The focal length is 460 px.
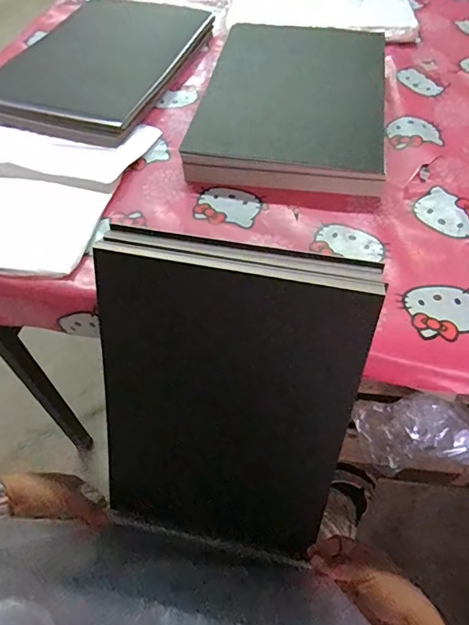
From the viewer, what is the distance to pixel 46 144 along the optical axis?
65.1 cm

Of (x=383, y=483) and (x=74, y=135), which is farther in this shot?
(x=383, y=483)

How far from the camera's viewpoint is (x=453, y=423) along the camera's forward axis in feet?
2.941

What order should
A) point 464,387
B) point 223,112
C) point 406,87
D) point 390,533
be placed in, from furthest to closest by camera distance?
point 390,533
point 406,87
point 223,112
point 464,387

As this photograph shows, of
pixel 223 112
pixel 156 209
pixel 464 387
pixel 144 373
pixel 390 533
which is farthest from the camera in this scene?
pixel 390 533

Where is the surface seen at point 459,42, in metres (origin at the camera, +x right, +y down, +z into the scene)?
(0.394, -0.473, 0.806)

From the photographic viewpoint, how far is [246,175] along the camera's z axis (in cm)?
58.5

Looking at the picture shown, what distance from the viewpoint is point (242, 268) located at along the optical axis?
1.299ft

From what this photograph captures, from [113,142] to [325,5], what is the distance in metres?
0.542

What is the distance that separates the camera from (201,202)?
0.573 m

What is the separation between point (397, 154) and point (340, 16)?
0.410m

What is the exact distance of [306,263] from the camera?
0.400 m

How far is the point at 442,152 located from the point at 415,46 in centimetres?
30.5

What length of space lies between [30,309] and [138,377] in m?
0.144

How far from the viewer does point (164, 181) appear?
0.597 metres

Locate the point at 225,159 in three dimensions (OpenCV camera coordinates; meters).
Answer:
(-0.011, -0.196, 0.586)

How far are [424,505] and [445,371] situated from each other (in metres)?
0.729

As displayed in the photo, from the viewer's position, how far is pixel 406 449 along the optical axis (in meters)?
0.913

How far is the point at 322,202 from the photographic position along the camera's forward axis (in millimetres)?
568

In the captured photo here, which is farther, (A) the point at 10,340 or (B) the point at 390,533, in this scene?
(B) the point at 390,533

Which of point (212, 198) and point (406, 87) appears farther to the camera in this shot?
point (406, 87)

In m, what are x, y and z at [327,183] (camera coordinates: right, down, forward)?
(0.117, -0.163, 0.579)

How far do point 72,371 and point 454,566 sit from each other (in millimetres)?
995
